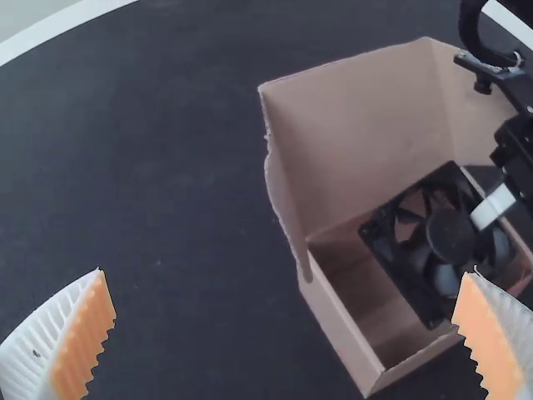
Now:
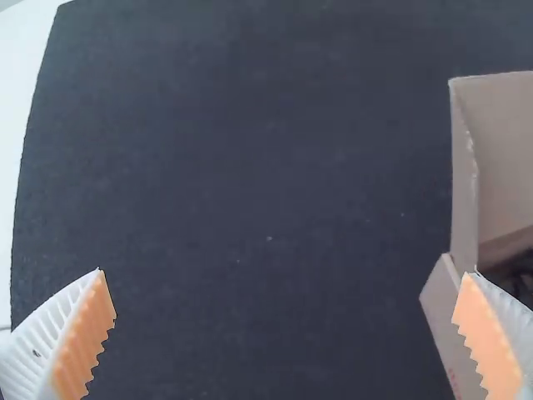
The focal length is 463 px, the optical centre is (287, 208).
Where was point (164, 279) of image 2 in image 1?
hidden
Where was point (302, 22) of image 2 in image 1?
[171, 62]
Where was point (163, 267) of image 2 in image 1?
hidden
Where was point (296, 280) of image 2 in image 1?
[185, 294]
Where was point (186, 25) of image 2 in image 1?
[73, 87]
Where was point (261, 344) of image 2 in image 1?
[165, 354]
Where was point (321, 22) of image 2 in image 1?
[188, 59]
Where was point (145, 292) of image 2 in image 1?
hidden
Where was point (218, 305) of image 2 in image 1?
[125, 327]
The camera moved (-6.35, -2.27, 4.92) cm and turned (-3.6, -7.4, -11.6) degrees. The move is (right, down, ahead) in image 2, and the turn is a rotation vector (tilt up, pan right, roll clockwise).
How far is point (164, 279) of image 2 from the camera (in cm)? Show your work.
Match in image 1: hidden, so can't triangulate
Estimated depth ≈ 40.8 cm
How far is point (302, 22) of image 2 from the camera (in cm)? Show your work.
Match in image 1: (171, 62)
Lens distortion: too large to triangulate
Estimated depth ≈ 61.6 cm
